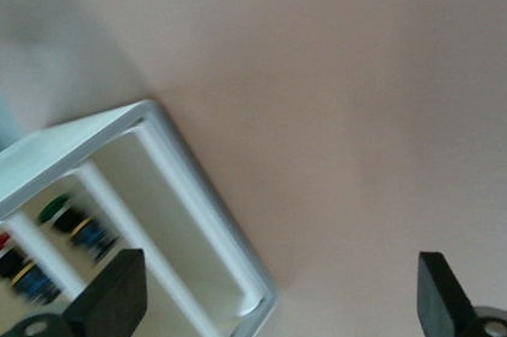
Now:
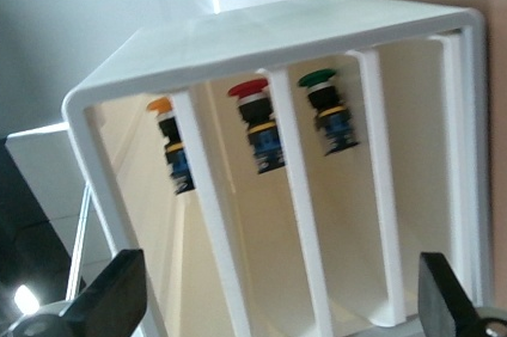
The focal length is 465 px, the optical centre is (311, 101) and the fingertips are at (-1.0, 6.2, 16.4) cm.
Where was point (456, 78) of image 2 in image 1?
[159, 149]
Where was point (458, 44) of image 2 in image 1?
[148, 127]
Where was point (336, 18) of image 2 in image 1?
[44, 152]
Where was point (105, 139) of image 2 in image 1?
out of view
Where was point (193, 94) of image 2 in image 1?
out of view
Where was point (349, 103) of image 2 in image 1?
[92, 212]
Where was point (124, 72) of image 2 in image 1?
out of view
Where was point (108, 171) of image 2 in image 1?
out of view
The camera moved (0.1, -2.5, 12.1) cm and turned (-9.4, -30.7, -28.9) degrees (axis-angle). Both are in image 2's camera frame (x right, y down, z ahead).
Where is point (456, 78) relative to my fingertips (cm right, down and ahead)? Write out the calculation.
Match in image 1: (159, 149)
Lens distortion: small
With the camera's turn undone = (159, 149) rotated by (9.4, 30.7, 28.9) degrees = (420, 58)
Disparity in x = 420 - 456 = -36 px
Pixels from centre = 420 - 311 = 109 px
Depth = (focal length * move right - pixels from centre * move ahead) / disparity = (465 * 0.1 - 109 * 12.1) / (-36) = (46.5 - 1318.9) / (-36) = -1272.4 / (-36) = 35.3 cm
Right of the camera = (x - centre x) * depth / focal length = (456 - 311) * 35.3 / 465 = 11.0 cm
Down from the camera = (y - centre y) * depth / focal length = (78 - 101) * 35.3 / 465 = -1.7 cm
From the fingertips = (right, down, depth) - fingertips = (11.0, -1.7, 35.3) - (-1.0, 6.2, 16.4) = (12.0, -7.9, 18.9) cm
Between the fingers? no
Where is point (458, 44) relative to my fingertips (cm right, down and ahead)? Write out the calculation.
Match in image 1: (148, 127)
Lens distortion: small
With the camera's turn undone = (148, 127) rotated by (9.4, 30.7, 28.9) degrees = (421, 34)
Disparity in x = 421 - 458 = -37 px
Pixels from centre = 421 - 311 = 110 px
Depth = (focal length * move right - pixels from centre * move ahead) / disparity = (465 * 0.1 - 110 * 12.1) / (-37) = (46.5 - 1331) / (-37) = -1284.5 / (-37) = 34.7 cm
Right of the camera = (x - centre x) * depth / focal length = (458 - 311) * 34.7 / 465 = 11.0 cm
Down from the camera = (y - centre y) * depth / focal length = (44 - 101) * 34.7 / 465 = -4.3 cm
From the fingertips = (right, down, depth) - fingertips = (11.0, -4.3, 34.7) - (-1.0, 6.2, 16.4) = (12.0, -10.5, 18.3) cm
Between the fingers? no
